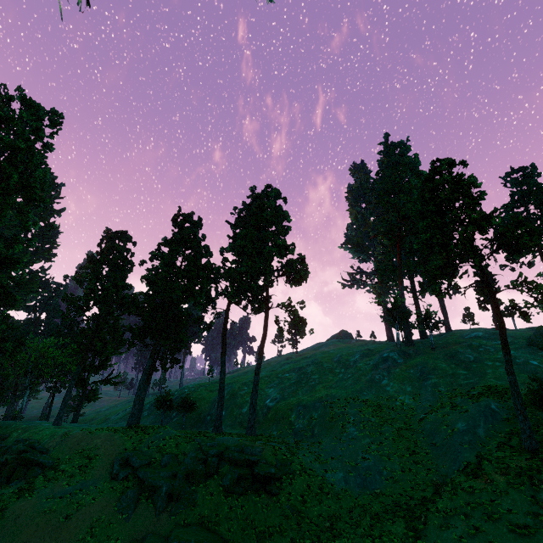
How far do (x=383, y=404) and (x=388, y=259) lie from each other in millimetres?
36623

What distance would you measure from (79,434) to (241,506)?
752 inches

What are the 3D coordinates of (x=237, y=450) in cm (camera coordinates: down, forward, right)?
(1554, 2362, -292)

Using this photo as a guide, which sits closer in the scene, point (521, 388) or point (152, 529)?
point (152, 529)

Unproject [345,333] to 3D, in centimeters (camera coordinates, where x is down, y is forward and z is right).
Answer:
(1756, 7750, 2119)

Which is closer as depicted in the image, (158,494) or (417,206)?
(158,494)

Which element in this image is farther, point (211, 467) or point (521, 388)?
point (521, 388)

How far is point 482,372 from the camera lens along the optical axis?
33.0 meters

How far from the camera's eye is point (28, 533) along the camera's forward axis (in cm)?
1902

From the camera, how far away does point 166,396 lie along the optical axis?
44.4 m

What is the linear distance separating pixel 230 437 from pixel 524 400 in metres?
27.7

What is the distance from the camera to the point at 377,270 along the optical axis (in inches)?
2451

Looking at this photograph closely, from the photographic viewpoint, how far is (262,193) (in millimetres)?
43312

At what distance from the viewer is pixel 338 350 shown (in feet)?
194

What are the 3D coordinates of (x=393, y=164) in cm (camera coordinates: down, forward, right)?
(-2457, 6216, 2787)

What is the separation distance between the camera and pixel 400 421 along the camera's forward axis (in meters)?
29.2

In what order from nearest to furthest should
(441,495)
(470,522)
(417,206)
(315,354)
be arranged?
1. (470,522)
2. (441,495)
3. (417,206)
4. (315,354)

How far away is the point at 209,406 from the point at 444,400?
34554 mm

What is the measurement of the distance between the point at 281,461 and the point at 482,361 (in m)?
30.1

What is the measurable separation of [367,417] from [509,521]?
16.2 m

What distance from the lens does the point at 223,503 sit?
68.0 ft

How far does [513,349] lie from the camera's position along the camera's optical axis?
36.7 meters

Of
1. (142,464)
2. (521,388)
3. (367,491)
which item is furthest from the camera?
(521,388)
